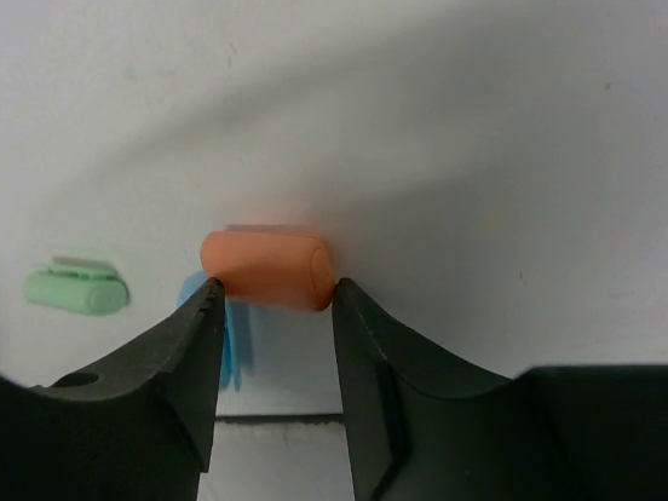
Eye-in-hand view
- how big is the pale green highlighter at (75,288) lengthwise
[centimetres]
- I'd put the pale green highlighter at (75,288) at 4 cm.
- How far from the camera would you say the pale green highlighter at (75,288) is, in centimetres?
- It's 19 cm away.
